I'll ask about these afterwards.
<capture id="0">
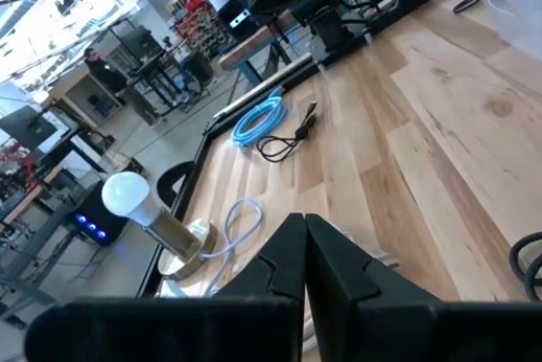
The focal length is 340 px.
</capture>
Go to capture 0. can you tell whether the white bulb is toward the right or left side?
left
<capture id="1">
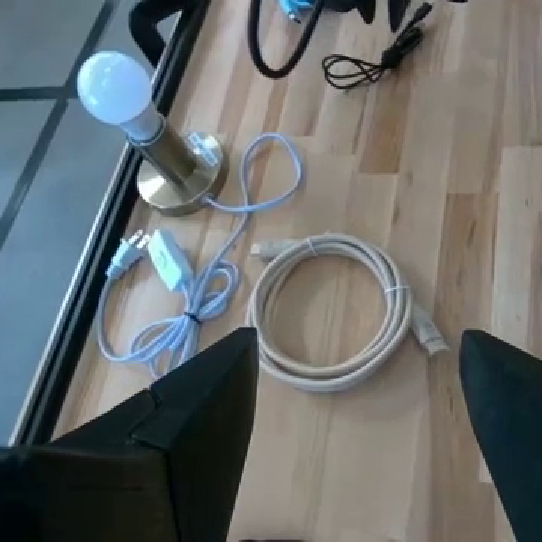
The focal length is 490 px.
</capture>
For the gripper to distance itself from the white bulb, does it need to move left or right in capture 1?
right
